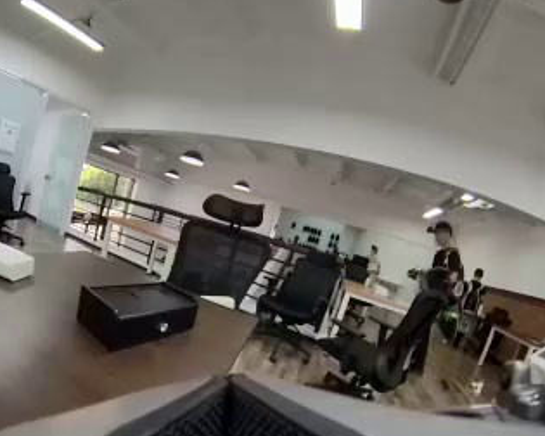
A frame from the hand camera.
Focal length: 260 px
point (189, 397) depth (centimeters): 7
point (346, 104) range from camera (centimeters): 290
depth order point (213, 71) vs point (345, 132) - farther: point (213, 71)
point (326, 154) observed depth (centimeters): 299
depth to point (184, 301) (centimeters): 57
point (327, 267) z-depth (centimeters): 272
